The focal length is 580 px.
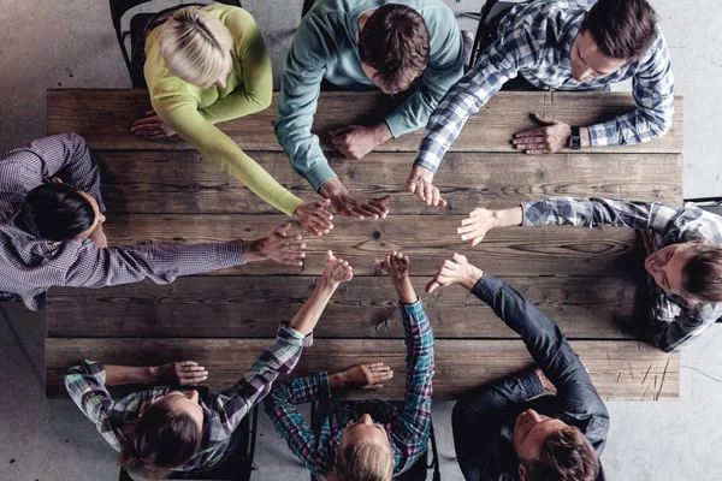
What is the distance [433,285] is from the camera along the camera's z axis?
2172 mm

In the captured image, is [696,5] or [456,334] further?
[696,5]

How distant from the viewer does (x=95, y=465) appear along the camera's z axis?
119 inches

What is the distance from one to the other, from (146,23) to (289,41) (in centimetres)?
82

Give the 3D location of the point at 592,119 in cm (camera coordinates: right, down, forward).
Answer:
(96, -50, 241)

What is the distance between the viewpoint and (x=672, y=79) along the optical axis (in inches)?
85.7

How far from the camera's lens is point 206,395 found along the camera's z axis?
2373 mm

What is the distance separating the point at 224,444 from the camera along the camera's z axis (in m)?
2.31

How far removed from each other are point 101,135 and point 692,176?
9.78 ft

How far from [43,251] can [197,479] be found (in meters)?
1.14

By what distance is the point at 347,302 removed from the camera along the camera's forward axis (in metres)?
2.40

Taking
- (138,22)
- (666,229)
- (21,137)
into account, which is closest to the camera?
(666,229)

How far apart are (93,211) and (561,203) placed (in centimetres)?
173

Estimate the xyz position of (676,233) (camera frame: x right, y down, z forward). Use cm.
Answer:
(119, -2, 219)

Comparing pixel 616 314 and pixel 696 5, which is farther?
pixel 696 5

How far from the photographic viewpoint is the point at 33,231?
2025 millimetres

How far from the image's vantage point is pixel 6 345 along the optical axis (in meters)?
3.10

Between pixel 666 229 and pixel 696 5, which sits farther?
pixel 696 5

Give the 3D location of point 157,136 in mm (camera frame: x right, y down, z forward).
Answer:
(-834, -426, 2381)

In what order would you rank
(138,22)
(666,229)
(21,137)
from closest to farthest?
(666,229), (138,22), (21,137)

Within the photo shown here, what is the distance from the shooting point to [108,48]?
10.4 feet

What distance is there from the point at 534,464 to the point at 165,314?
1.54m

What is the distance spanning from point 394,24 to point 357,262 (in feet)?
3.28
